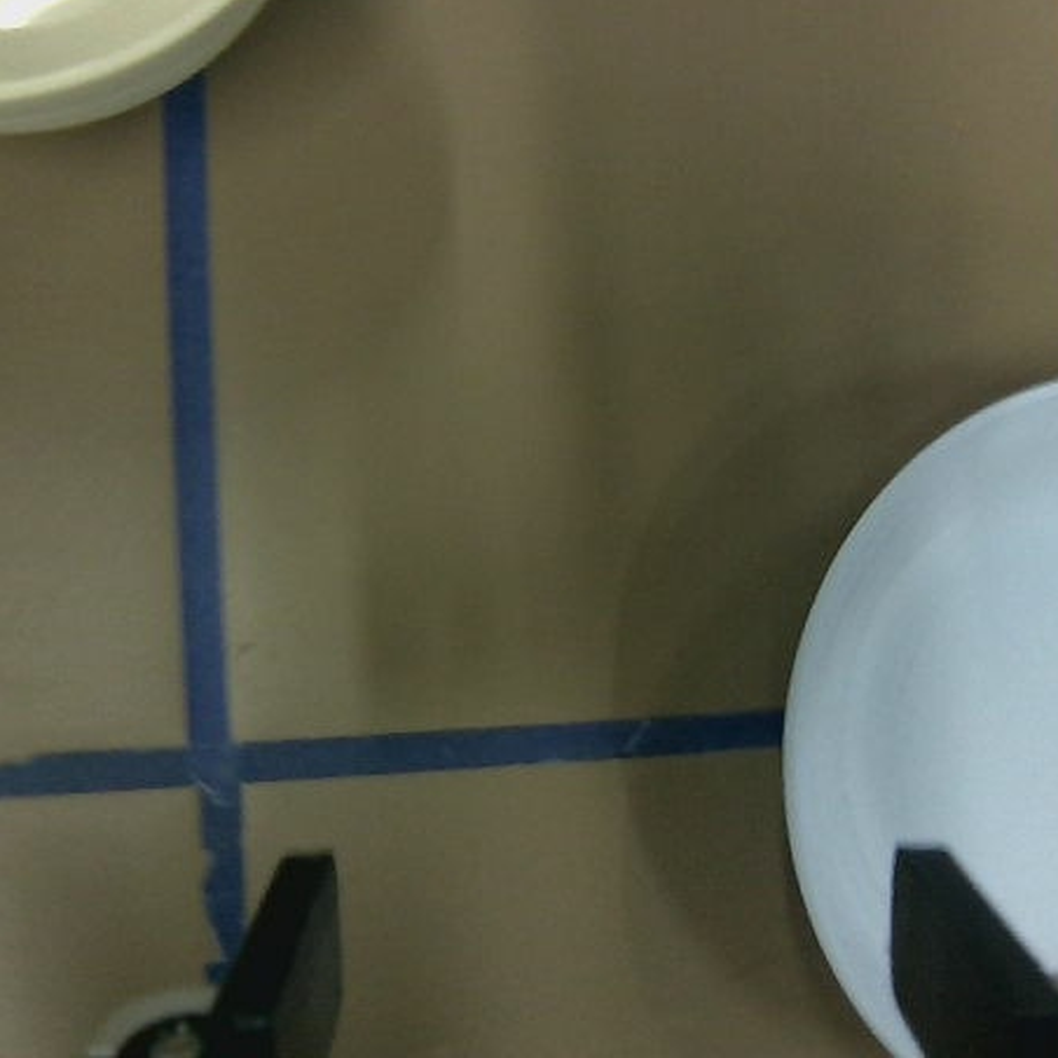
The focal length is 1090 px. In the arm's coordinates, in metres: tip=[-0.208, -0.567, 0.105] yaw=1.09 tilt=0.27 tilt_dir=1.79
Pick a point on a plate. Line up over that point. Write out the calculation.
Plate: at (1031, 677)
Going straight down, the gripper lands at: (486, 758)
Error right in the picture ≈ 0.150 m
Error up in the picture ≈ 0.014 m
Picture right, in the arm's axes = (cos(yaw), sin(yaw)) = (cos(1.09), sin(1.09)) = (0.462, 0.887)
Picture up, in the arm's axes = (-sin(yaw), cos(yaw)) = (-0.887, 0.462)
Move = error right × picture right + error up × picture up = 0.150 × (0.462, 0.887) + 0.014 × (-0.887, 0.462) = (0.057, 0.140) m
Target = tip + move = (-0.208, -0.567) + (0.057, 0.140) = (-0.151, -0.427) m
Length of the move = √(0.057² + 0.140²) = 0.151 m
Lined up to begin with (within 0.02 m)? 0.151 ≥ 0.02, so no
